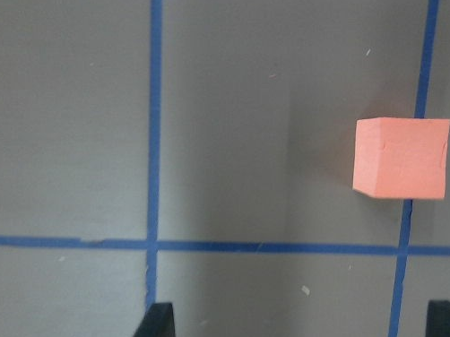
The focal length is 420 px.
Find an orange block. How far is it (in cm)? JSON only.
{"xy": [400, 152], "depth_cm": 32.4}
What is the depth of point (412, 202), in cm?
39.8
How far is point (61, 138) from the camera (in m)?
0.36
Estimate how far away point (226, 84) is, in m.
0.37
